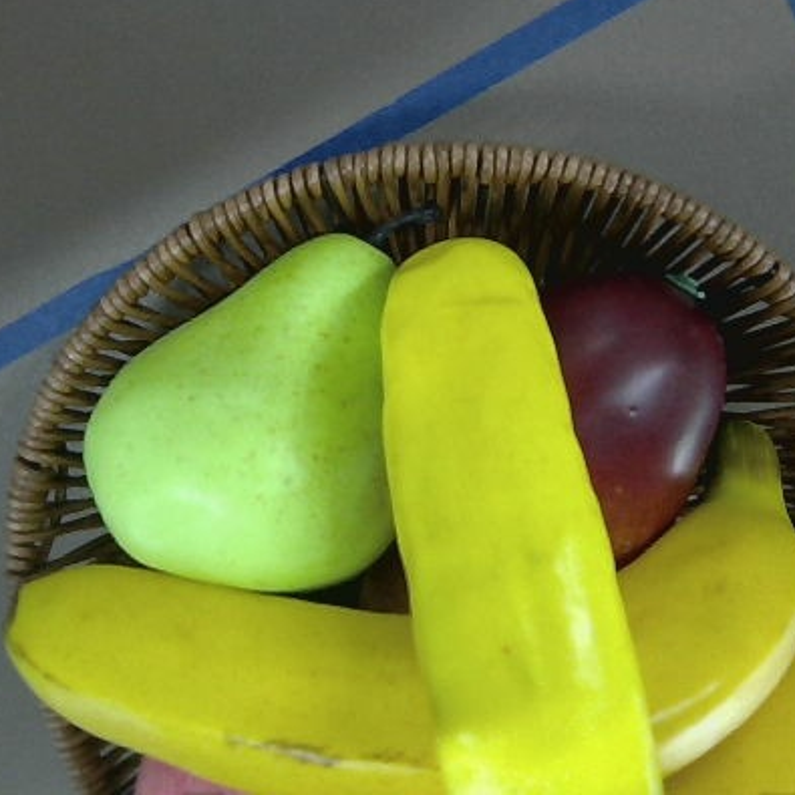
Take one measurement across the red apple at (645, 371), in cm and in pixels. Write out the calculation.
Physical span ≈ 5.4 cm
Endpoints: (621, 276), (681, 514)
Span in the image = √((681 − 621)² + (514 − 276)²) = 245 px
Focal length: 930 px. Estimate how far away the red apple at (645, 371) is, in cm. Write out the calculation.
Depth = focal length × physical span / span in the image = 930 × 5.4 / 245 = 20.5 cm
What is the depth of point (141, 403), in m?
0.191
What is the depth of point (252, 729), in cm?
15.9
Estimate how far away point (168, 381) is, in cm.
19.1
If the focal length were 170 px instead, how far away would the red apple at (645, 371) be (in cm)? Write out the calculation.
Depth = focal length × physical span / span in the image = 170 × 5.4 / 245 = 3.7 cm
